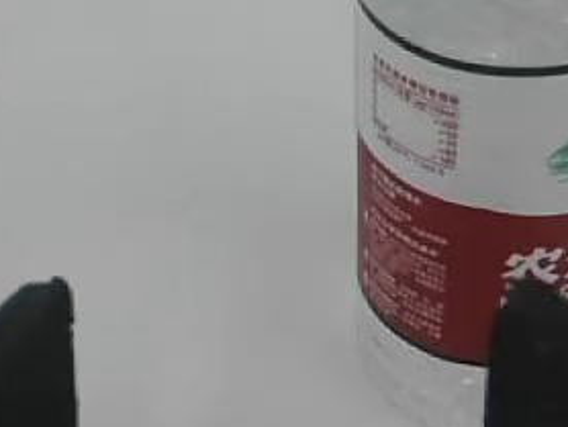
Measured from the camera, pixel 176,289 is 12.2 inches away.
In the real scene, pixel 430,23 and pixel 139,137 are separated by 7.8 inches, point to point.
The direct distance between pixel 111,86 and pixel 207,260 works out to 4.0 inches.
